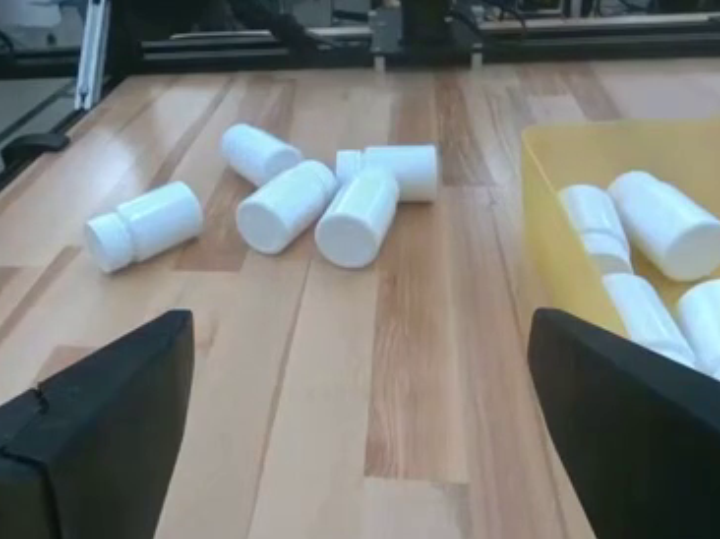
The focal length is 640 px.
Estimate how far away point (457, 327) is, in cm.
34.6
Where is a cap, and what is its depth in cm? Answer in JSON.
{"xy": [111, 246], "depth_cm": 39.6}
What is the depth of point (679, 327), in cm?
30.1
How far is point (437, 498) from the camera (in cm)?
25.9
